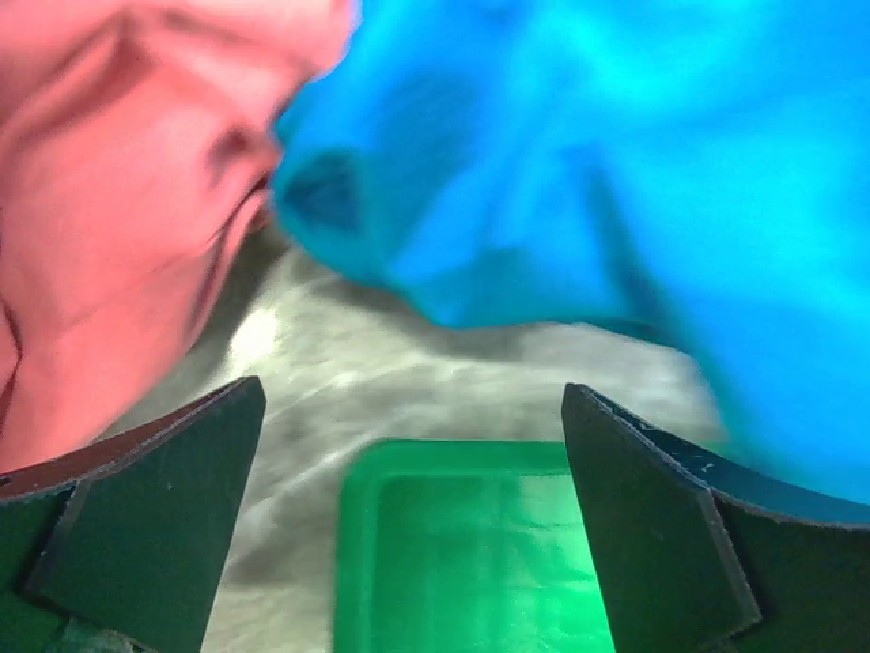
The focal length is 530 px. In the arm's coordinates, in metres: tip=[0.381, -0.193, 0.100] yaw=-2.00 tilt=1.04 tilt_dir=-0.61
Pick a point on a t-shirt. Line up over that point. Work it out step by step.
T-shirt: pixel (612, 177)
Going straight down, the gripper lands at: (362, 395)
Error right in the image ≈ 0.053 m
Error up in the image ≈ 0.063 m
Image right, in the arm's axes = (cos(yaw), sin(yaw)) = (cos(-2.00), sin(-2.00)) = (-0.416, -0.909)
Image up, in the arm's axes = (-sin(yaw), cos(yaw)) = (0.909, -0.416)
Move = error right × image right + error up × image up = 0.053 × (-0.416, -0.909) + 0.063 × (0.909, -0.416) = (0.035, -0.074) m
Goal = tip + move = (0.381, -0.193) + (0.035, -0.074) = (0.416, -0.267) m
Distance to move = √(0.035² + (-0.074)²) = 0.082 m
Lined up before the move (within 0.02 m)? 0.082 ≥ 0.02, so no
